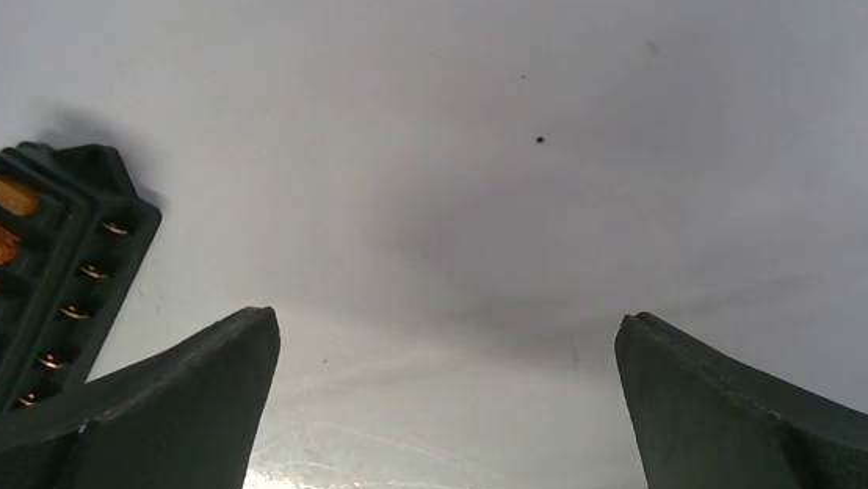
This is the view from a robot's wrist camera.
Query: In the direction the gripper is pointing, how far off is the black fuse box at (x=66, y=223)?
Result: Approx. 36mm
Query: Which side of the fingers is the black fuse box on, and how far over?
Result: 107mm to the left
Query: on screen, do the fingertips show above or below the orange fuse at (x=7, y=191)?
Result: Below
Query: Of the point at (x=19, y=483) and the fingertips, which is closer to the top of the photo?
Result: The fingertips
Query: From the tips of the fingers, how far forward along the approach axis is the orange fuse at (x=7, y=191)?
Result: Approx. 37mm
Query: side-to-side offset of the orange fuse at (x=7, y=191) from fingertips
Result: 118mm to the left
